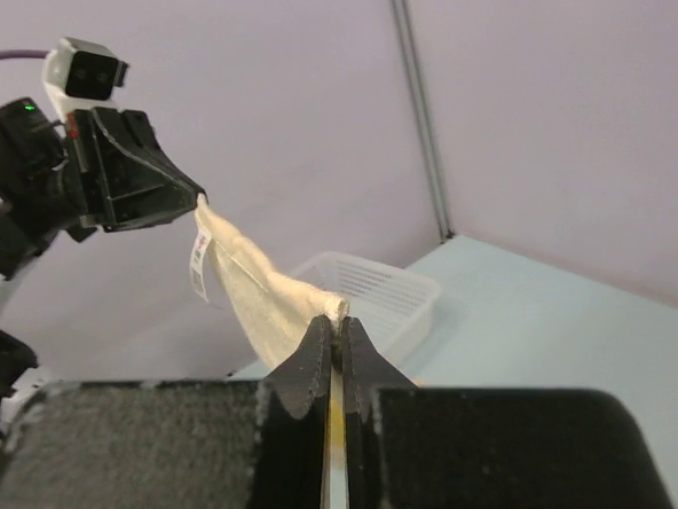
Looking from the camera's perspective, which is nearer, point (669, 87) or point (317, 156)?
point (669, 87)

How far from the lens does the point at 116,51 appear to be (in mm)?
666

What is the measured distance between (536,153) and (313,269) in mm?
506

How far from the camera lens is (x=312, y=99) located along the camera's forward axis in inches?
33.75

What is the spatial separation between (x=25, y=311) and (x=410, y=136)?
2.746 ft

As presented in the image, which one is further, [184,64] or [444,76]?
[444,76]

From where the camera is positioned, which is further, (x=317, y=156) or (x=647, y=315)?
(x=317, y=156)

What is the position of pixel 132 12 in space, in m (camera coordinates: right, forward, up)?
(-0.320, 0.656, 0.375)

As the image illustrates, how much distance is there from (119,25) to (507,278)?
812mm

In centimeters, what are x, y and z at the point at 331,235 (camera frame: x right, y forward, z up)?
(-1.8, 99.0, 4.5)

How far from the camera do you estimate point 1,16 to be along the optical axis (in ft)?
1.91

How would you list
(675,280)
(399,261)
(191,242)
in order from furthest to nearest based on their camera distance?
1. (399,261)
2. (191,242)
3. (675,280)

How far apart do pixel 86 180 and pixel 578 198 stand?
2.445 feet

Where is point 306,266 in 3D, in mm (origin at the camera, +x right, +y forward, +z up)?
(-73, 959, -24)

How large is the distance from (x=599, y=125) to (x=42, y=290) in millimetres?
938

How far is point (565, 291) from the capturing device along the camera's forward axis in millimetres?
789

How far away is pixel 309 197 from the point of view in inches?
36.58

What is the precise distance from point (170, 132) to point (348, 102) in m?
0.36

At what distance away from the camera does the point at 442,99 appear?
3.010 ft

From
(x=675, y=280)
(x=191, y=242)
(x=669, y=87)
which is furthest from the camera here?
(x=191, y=242)

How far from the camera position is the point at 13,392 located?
0.55 m

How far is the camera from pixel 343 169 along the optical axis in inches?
37.28

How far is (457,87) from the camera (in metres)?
0.86
